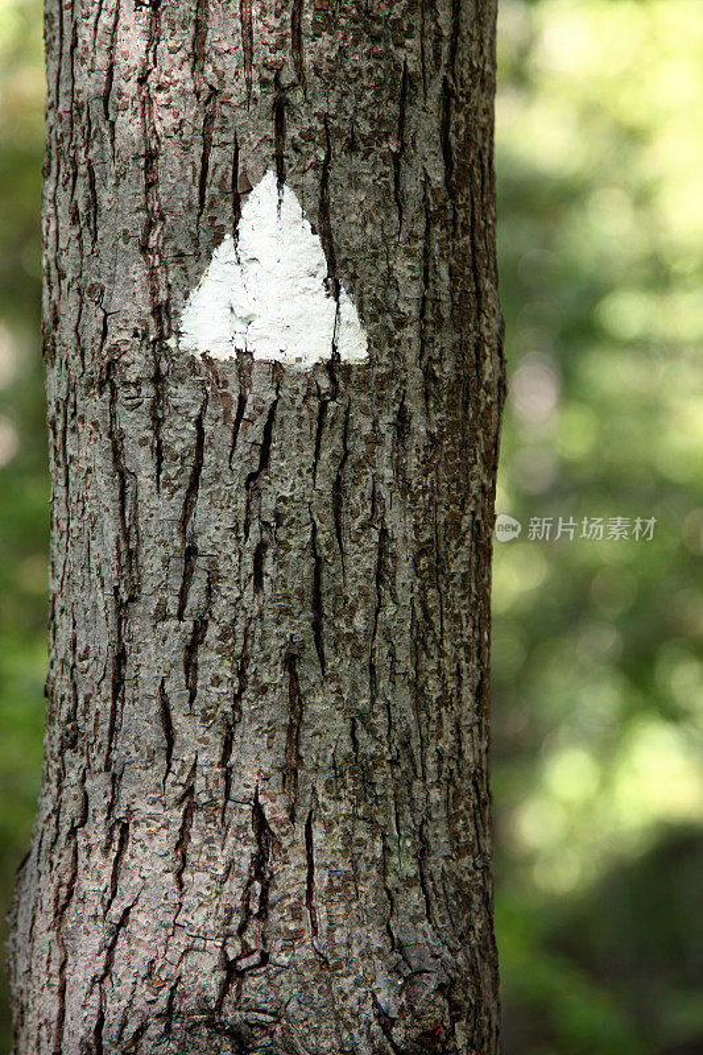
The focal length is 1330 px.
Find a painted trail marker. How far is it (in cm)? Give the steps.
Position in the image: (271, 290)
Endpoints: (244, 203), (302, 367)
Span in pixels = √((302 − 244)² + (367 − 203)²) = 174 px
Actual span ≈ 10.5 cm
Depth = focal length × actual span / span in pixels = 1330 × 10.5 / 174 = 80.3 cm
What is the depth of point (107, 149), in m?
0.81
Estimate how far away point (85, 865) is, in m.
0.83
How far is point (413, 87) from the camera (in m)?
0.82
